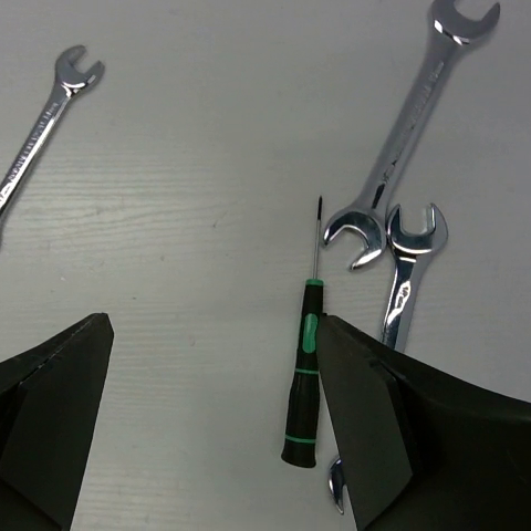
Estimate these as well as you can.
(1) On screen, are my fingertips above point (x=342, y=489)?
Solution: yes
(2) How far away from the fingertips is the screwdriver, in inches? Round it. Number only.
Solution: 4
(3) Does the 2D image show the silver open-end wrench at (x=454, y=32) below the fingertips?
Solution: no
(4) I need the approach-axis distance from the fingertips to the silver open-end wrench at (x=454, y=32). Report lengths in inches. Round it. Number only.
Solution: 7
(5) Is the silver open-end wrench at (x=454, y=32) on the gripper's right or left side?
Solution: right
